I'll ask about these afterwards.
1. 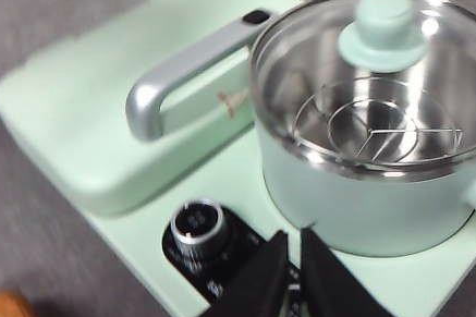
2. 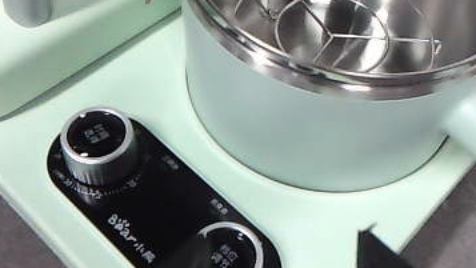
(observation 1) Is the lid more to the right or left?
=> Right.
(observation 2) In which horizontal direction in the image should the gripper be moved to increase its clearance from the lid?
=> Left.
